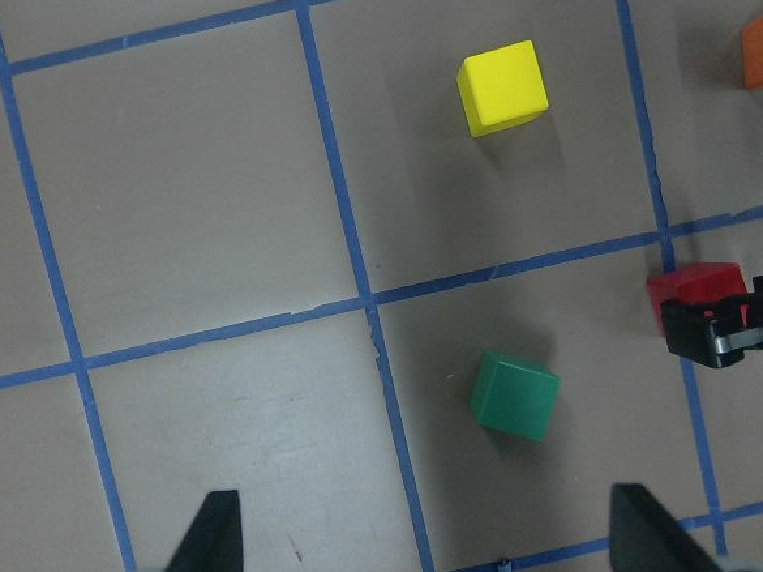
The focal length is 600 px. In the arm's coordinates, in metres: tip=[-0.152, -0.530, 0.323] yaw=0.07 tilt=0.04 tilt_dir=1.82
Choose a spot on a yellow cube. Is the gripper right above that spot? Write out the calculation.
Yellow cube: pixel (498, 81)
Spot straight below the gripper: (393, 329)
Gap right in the picture ~ 0.075 m
Gap up in the picture ~ 0.181 m
Picture right, in the arm's axes = (cos(yaw), sin(yaw)) = (cos(0.07), sin(0.07)) = (0.998, 0.070)
Picture up, in the arm's axes = (-sin(yaw), cos(yaw)) = (-0.070, 0.998)
Move = gap right * picture right + gap up * picture up = 0.075 * (0.998, 0.070) + 0.181 * (-0.070, 0.998) = (0.062, 0.186) m
Target = tip + move = (-0.152, -0.530) + (0.062, 0.186) = (-0.090, -0.344) m
Length of the move = sqrt(0.062**2 + 0.186**2) = 0.196 m
Lined up (within 0.02 m)? 0.196 >= 0.02, so no
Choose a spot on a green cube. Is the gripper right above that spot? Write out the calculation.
Green cube: pixel (514, 398)
Spot straight below the gripper: (393, 329)
Gap right in the picture ~ 0.087 m
Gap up in the picture ~ -0.045 m
Picture right, in the arm's axes = (cos(yaw), sin(yaw)) = (cos(0.07), sin(0.07)) = (0.998, 0.070)
Picture up, in the arm's axes = (-sin(yaw), cos(yaw)) = (-0.070, 0.998)
Move = gap right * picture right + gap up * picture up = 0.087 * (0.998, 0.070) + (-0.045) * (-0.070, 0.998) = (0.090, -0.039) m
Target = tip + move = (-0.152, -0.530) + (0.090, -0.039) = (-0.062, -0.569) m
Length of the move = sqrt(0.090**2 + (-0.039)**2) = 0.098 m
Lined up (within 0.02 m)? 0.098 >= 0.02, so no
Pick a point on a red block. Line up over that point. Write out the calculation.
Red block: pixel (699, 281)
Spot straight below the gripper: (393, 329)
Gap right in the picture ~ 0.220 m
Gap up in the picture ~ 0.039 m
Picture right, in the arm's axes = (cos(yaw), sin(yaw)) = (cos(0.07), sin(0.07)) = (0.998, 0.070)
Picture up, in the arm's axes = (-sin(yaw), cos(yaw)) = (-0.070, 0.998)
Move = gap right * picture right + gap up * picture up = 0.220 * (0.998, 0.070) + 0.039 * (-0.070, 0.998) = (0.217, 0.054) m
Target = tip + move = (-0.152, -0.530) + (0.217, 0.054) = (0.065, -0.476) m
Length of the move = sqrt(0.217**2 + 0.054**2) = 0.224 m
Lined up before moving (within 0.02 m)? 0.224 >= 0.02, so no
